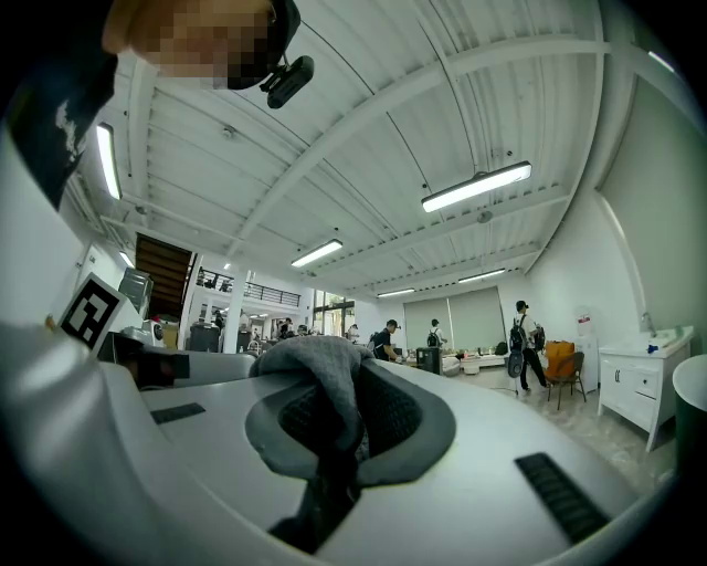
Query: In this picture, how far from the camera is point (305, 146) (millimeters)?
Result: 1356 millimeters
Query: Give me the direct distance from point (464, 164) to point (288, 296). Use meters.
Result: 4.920 meters
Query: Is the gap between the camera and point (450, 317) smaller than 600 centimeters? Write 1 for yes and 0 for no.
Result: 1
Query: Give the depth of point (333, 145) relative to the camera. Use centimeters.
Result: 119.9 centimeters
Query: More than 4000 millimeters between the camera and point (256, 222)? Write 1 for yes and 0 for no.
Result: 0
